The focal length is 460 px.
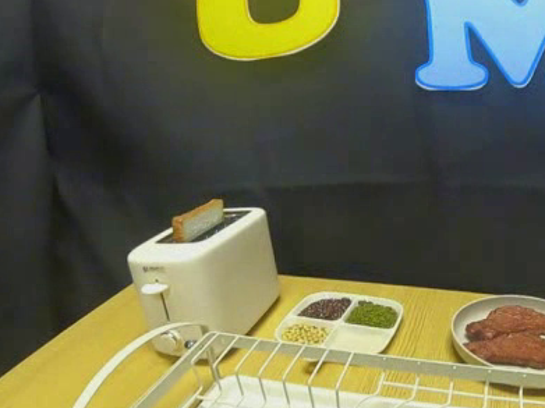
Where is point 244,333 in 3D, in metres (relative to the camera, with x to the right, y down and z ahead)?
(-0.040, 0.198, 0.593)

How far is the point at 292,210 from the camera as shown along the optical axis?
81.5 centimetres

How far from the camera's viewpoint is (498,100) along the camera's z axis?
633 millimetres

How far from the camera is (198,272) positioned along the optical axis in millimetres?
525

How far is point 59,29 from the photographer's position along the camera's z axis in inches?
38.25

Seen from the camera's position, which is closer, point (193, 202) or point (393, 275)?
point (393, 275)

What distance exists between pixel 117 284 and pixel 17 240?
288 millimetres

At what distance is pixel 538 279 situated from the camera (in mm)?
635

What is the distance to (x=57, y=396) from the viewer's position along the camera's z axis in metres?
0.504

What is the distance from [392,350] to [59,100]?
981mm

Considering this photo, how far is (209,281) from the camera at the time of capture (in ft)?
1.752

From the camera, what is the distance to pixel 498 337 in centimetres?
48.8

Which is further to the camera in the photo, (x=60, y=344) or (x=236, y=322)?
(x=60, y=344)

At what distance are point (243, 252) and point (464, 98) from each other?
0.430 metres

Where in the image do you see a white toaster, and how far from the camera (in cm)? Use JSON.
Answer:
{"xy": [204, 275], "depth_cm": 52.9}

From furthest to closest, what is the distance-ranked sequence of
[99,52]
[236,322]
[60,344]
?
[99,52] → [60,344] → [236,322]

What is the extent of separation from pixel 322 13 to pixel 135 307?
2.206 ft

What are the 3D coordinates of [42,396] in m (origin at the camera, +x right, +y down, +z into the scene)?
(-0.320, 0.268, 0.509)
